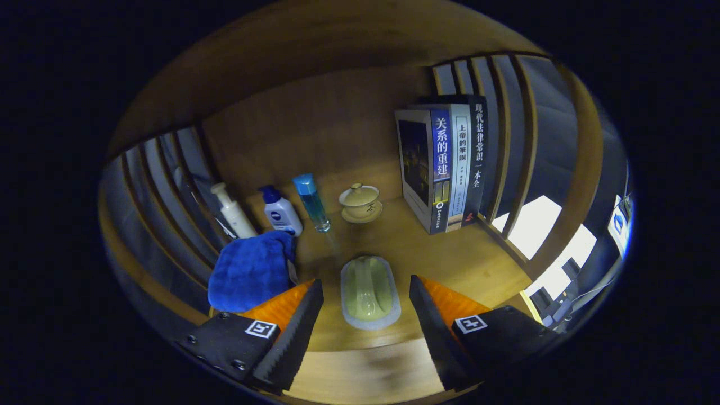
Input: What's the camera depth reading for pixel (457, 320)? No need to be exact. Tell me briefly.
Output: The depth at pixel (457, 320) is 0.07 m.
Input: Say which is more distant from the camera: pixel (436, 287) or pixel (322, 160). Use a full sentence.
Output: Seen from the camera, of pixel (436, 287) and pixel (322, 160) the further one is pixel (322, 160).
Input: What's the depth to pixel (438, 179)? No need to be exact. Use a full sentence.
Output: In this image, the depth of pixel (438, 179) is roughly 0.25 m.
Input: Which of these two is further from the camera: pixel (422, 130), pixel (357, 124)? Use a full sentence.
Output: Looking at pixel (422, 130) and pixel (357, 124), the one further back is pixel (357, 124).
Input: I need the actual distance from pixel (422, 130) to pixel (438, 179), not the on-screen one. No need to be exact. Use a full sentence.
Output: The direct distance between pixel (422, 130) and pixel (438, 179) works out to 0.09 m.
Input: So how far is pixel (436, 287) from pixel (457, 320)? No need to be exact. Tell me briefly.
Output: The distance separating pixel (436, 287) and pixel (457, 320) is roughly 0.05 m.
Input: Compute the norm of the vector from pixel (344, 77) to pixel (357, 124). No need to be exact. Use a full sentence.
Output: The vector from pixel (344, 77) to pixel (357, 124) has a length of 0.12 m.
